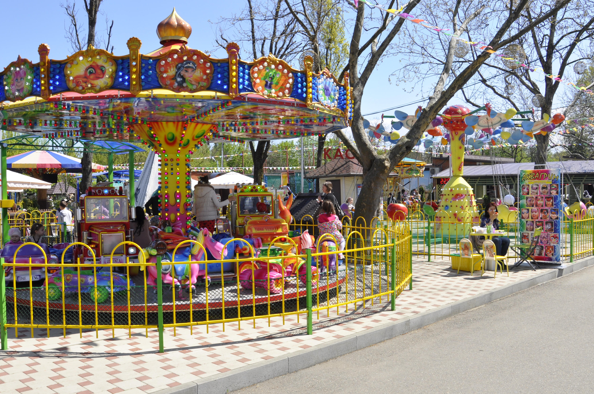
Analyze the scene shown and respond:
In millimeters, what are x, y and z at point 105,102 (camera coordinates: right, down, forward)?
(-3202, -1589, 8145)

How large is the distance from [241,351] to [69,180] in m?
42.5

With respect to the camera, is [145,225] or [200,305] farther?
[145,225]

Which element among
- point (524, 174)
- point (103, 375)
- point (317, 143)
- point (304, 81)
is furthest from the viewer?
point (317, 143)

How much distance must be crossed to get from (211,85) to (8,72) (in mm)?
3464

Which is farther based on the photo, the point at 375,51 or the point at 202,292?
the point at 375,51

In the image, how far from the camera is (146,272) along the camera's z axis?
7316 mm

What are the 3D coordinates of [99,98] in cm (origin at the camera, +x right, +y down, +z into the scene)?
(-303, -151, 747)

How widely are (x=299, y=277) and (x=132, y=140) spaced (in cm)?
912

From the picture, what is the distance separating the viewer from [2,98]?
8.20 metres

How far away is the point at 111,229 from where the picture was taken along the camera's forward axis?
9.16m

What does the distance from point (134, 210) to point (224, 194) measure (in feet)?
35.1

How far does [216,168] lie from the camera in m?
45.2

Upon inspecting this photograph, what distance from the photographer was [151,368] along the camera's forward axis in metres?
5.25

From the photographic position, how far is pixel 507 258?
1128 centimetres

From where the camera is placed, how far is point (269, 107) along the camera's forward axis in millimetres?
8765

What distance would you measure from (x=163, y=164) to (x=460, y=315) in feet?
21.5

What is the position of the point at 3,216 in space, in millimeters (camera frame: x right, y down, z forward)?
(-7943, 533, 13293)

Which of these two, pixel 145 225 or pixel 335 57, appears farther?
pixel 335 57

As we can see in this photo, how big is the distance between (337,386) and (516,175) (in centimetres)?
3427

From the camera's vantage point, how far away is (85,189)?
1608 cm

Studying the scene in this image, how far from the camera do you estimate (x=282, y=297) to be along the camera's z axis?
7.46m

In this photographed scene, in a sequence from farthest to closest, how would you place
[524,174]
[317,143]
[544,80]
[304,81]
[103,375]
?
[317,143] → [544,80] → [524,174] → [304,81] → [103,375]
